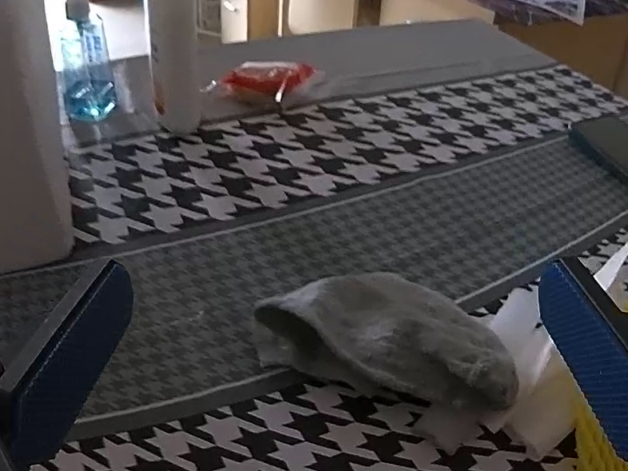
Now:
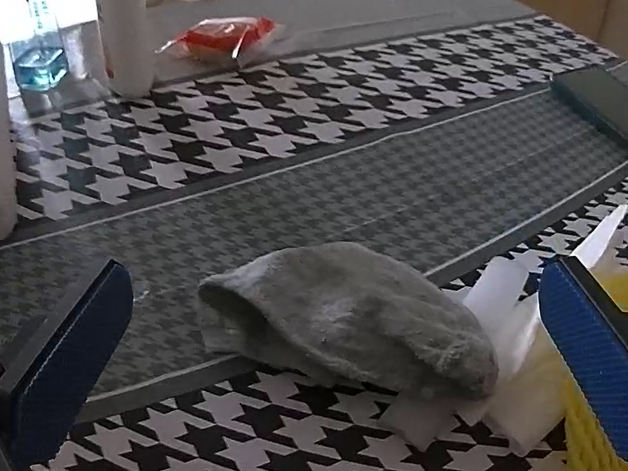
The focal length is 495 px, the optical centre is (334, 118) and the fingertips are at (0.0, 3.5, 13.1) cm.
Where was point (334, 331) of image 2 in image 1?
[377, 348]
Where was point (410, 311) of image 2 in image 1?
[444, 332]
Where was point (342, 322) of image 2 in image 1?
[384, 340]
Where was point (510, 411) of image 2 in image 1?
[527, 422]
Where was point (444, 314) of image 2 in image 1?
[472, 335]
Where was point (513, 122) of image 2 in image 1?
[533, 168]
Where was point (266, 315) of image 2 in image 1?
[319, 333]
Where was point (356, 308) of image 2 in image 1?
[396, 328]
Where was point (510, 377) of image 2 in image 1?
[528, 390]
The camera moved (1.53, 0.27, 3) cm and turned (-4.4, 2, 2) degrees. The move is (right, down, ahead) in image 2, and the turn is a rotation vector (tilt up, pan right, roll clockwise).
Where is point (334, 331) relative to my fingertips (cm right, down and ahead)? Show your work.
Match in image 1: (377, 348)
Lens distortion: too large to triangulate
Depth ≈ 17.7 cm
Right of the camera ≈ 0.0 cm
Down from the camera ≈ 8.2 cm
Offset = (right, down, depth) - fingertips = (0.0, 8.2, 17.7) - (0.0, 3.5, 13.1) = (0.0, 4.7, 4.6) cm
Would the fingertips close on that exact spot? no
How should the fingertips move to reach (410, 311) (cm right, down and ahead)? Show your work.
Match in image 1: (444, 332)
Lens distortion: too large to triangulate
Depth ≈ 18.0 cm
Right of the camera ≈ 3.0 cm
Down from the camera ≈ 7.5 cm
Offset = (right, down, depth) - fingertips = (3.0, 7.5, 18.0) - (0.0, 3.5, 13.1) = (3.0, 4.0, 4.9) cm
Would the fingertips close on that exact spot? no
